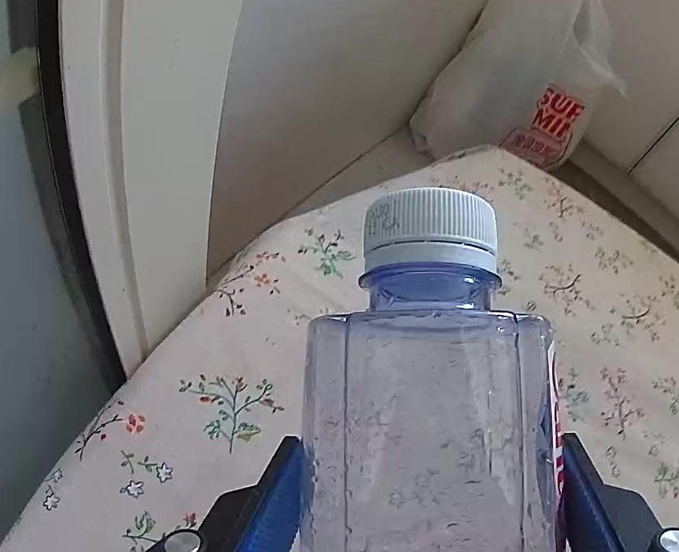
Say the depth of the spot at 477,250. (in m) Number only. 0.105
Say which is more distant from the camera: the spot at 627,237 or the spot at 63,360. spot at 627,237
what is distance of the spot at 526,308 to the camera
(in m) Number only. 0.375
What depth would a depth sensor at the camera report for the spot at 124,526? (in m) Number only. 0.222
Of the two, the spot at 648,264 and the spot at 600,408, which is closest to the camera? spot at 600,408
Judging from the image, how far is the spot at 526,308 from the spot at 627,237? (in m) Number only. 0.207
